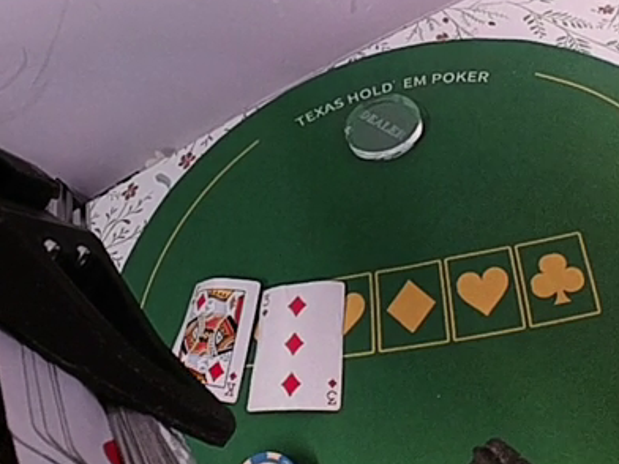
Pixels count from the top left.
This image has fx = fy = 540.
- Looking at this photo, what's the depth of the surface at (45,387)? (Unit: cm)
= 10
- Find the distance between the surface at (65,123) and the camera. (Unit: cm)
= 50
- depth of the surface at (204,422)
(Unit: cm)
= 12
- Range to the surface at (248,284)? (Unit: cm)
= 37
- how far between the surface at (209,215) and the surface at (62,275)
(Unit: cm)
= 32
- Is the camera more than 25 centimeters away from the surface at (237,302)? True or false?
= True.
